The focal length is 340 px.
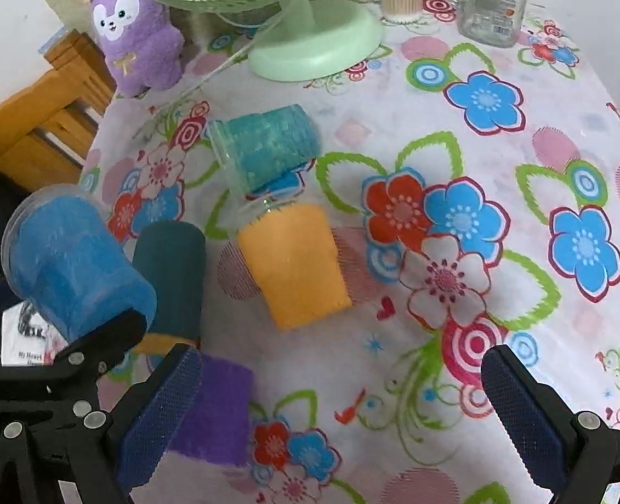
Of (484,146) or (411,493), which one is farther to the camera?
(484,146)

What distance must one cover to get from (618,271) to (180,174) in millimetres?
440

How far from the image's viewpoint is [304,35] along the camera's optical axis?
347mm

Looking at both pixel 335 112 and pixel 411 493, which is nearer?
pixel 411 493

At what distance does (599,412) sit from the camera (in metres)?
0.164

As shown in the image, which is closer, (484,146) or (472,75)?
(484,146)

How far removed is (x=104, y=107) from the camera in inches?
19.89

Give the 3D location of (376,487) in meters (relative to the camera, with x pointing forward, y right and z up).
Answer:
(0.197, 0.044, -0.170)

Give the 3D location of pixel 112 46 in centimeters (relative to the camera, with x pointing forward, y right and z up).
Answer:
(34.5, -28.1, 27.9)

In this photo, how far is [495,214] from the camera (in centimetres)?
24.2

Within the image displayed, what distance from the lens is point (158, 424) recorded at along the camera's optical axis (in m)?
0.080

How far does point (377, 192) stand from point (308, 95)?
0.147 m

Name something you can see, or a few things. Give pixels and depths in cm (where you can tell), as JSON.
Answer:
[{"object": "floral tablecloth", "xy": [535, 260], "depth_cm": 22.1}, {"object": "orange cup", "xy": [297, 263], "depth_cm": 21.0}, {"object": "dark teal cup", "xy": [171, 277], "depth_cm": 24.6}, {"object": "purple plush toy", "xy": [135, 35], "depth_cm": 33.8}, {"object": "purple cup", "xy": [215, 411], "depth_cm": 18.9}, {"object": "wooden chair", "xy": [37, 123]}]

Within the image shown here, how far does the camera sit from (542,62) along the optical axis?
283 millimetres

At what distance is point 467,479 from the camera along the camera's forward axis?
0.595 feet

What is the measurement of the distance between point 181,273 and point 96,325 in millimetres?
126

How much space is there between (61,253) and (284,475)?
0.213 metres

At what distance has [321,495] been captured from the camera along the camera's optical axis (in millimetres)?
204
